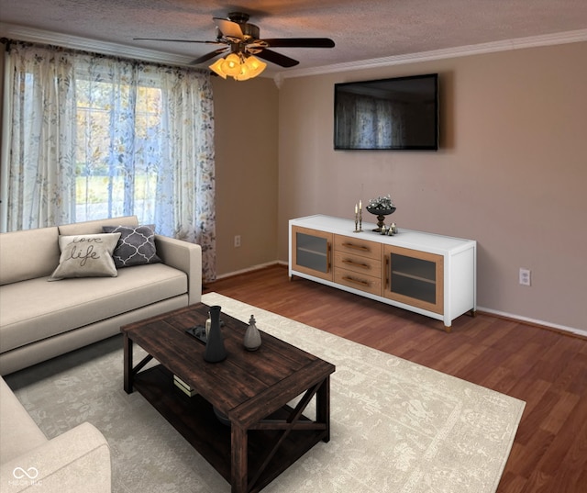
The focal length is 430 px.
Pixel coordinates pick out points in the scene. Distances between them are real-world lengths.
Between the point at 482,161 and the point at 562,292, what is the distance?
131 cm

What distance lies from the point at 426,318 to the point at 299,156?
8.63 feet

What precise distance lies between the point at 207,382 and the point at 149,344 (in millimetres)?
562

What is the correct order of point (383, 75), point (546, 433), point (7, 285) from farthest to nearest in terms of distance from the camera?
point (383, 75), point (7, 285), point (546, 433)

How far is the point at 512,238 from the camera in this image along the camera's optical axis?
379 centimetres

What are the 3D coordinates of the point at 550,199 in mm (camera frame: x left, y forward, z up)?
(-2124, 3557, 386)

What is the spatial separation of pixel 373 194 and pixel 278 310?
170 cm

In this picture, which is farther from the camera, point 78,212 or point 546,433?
point 78,212

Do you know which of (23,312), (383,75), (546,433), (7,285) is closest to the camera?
(546,433)

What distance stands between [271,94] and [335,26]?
237cm

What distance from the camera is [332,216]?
5.19 metres

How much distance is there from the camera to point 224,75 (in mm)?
2801

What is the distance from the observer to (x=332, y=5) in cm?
270

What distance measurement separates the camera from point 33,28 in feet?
11.2

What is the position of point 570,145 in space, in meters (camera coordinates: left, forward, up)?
(-2.20, 3.41, 0.80)

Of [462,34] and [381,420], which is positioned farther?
[462,34]

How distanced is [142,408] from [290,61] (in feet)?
7.97

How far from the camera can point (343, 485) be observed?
6.29 feet

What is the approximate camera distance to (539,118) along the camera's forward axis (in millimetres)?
3543

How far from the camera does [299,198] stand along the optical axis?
5.54m

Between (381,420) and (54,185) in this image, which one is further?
(54,185)

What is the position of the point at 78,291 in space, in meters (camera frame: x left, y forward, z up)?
(1.52, 3.04, -0.32)

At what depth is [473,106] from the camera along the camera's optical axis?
12.8 ft
